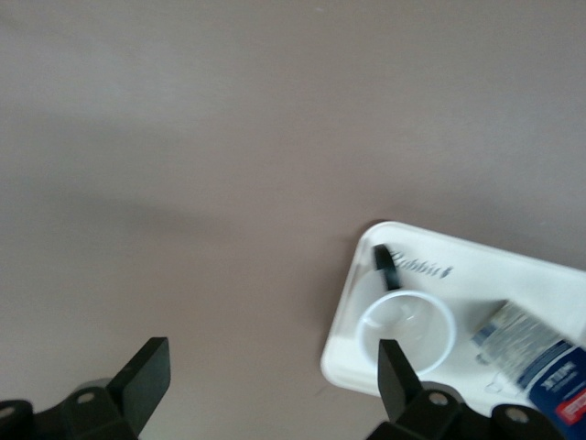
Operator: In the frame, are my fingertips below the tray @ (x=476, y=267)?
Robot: yes
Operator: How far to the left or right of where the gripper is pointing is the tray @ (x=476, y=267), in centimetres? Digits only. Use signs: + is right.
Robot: 22.1
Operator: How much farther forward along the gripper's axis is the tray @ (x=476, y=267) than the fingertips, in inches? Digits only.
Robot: 9.8
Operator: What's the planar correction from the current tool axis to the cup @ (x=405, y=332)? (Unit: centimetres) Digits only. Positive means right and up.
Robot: 14.1, -9.1
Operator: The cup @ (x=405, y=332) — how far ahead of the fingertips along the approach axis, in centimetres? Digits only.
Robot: 25.5
